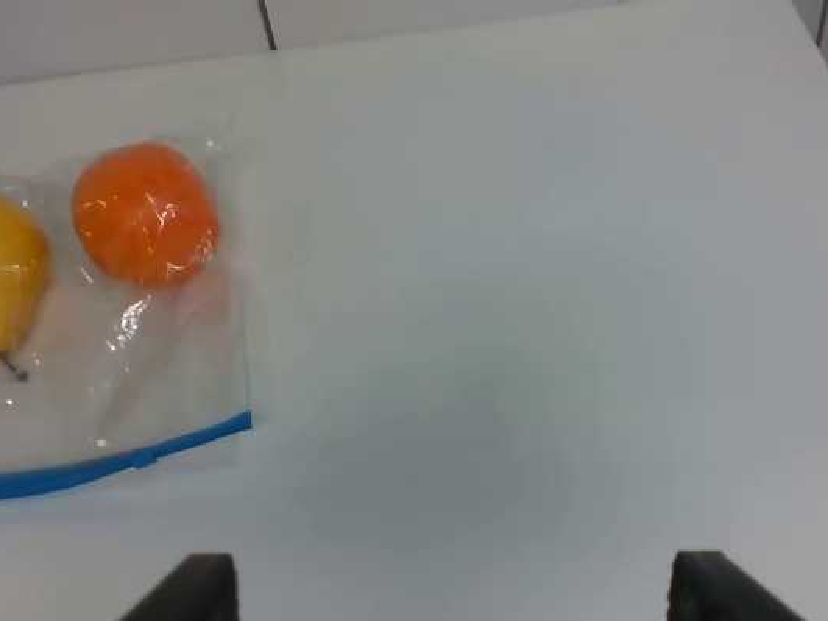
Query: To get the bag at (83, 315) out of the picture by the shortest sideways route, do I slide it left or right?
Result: Left
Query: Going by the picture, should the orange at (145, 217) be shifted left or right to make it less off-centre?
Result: Right
